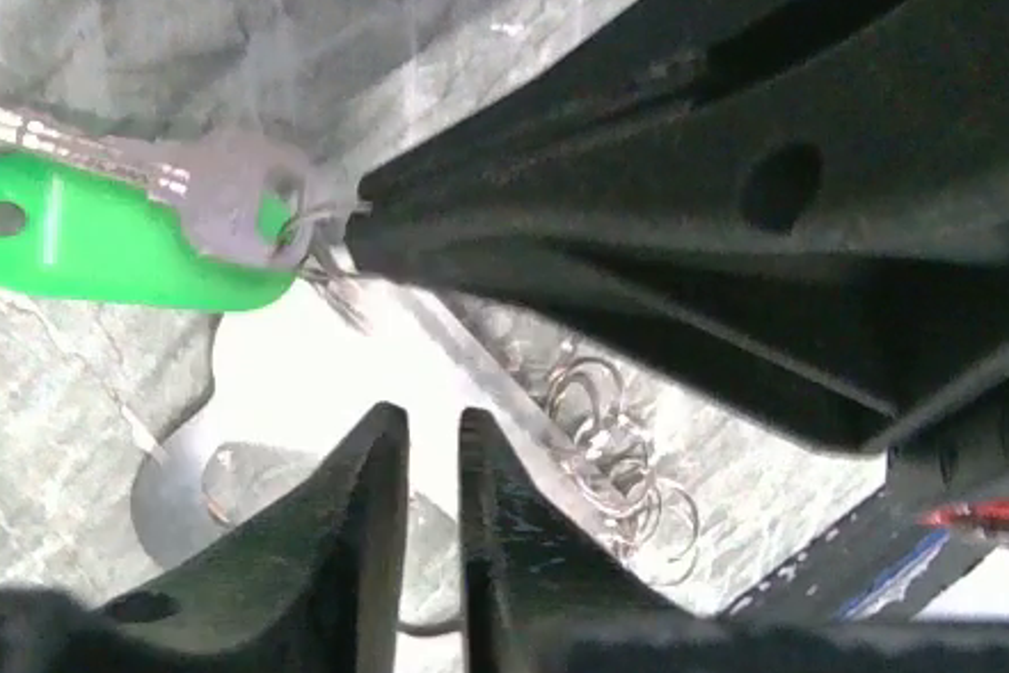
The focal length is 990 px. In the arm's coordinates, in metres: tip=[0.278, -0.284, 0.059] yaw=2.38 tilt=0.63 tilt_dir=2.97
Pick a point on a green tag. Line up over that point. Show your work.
Green tag: pixel (65, 236)
Going straight down, the gripper lands at: (308, 283)
Gap right in the picture ≈ -0.042 m
Gap up in the picture ≈ 0.031 m
Picture right, in the arm's axes = (cos(yaw), sin(yaw)) = (cos(2.38), sin(2.38)) = (-0.724, 0.690)
Picture up, in the arm's axes = (-sin(yaw), cos(yaw)) = (-0.690, -0.724)
Move = gap right × picture right + gap up × picture up = -0.042 × (-0.724, 0.690) + 0.031 × (-0.690, -0.724) = (0.009, -0.051) m
Target = tip + move = (0.278, -0.284) + (0.009, -0.051) = (0.287, -0.335) m
Length of the move = √(0.009² + (-0.051)²) = 0.052 m
Lined up before the move (within 0.02 m)? 0.052 ≥ 0.02, so no
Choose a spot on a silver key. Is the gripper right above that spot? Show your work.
Silver key: pixel (213, 175)
Going straight down, the gripper lands at: (308, 283)
Gap right in the picture ≈ -0.018 m
Gap up in the picture ≈ 0.032 m
Picture right, in the arm's axes = (cos(yaw), sin(yaw)) = (cos(2.38), sin(2.38)) = (-0.724, 0.690)
Picture up, in the arm's axes = (-sin(yaw), cos(yaw)) = (-0.690, -0.724)
Move = gap right × picture right + gap up × picture up = -0.018 × (-0.724, 0.690) + 0.032 × (-0.690, -0.724) = (-0.009, -0.036) m
Target = tip + move = (0.278, -0.284) + (-0.009, -0.036) = (0.269, -0.320) m
Length of the move = √((-0.009)² + (-0.036)²) = 0.037 m
Lined up (within 0.02 m)? 0.037 ≥ 0.02, so no
